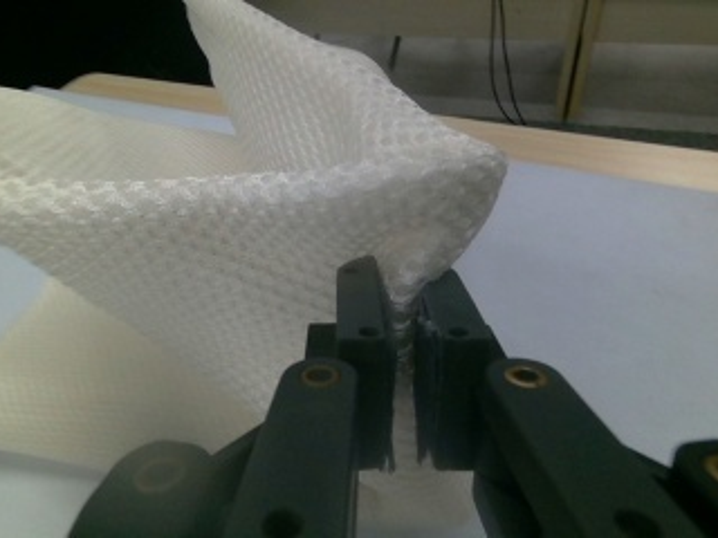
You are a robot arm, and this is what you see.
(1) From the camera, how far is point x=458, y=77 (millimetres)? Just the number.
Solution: 1770
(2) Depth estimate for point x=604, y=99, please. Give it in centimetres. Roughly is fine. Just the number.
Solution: 157
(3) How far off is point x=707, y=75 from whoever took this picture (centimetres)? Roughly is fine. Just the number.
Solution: 157
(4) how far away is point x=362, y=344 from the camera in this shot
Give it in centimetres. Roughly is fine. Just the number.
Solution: 8
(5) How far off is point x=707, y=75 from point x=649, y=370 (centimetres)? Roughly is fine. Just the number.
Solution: 180
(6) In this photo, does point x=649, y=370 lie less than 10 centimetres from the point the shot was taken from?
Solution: no
